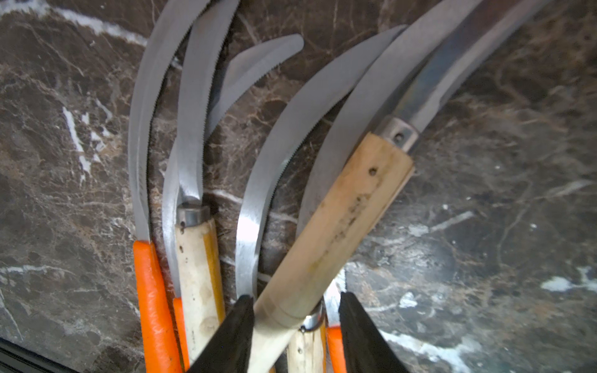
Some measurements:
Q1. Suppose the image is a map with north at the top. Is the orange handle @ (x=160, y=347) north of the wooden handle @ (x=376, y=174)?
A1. No

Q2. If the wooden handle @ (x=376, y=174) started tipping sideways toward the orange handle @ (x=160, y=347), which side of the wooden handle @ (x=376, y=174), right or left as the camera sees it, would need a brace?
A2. Left

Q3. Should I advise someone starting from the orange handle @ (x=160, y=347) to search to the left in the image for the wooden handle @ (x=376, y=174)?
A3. No

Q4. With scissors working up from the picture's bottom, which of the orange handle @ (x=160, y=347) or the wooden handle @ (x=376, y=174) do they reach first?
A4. The orange handle

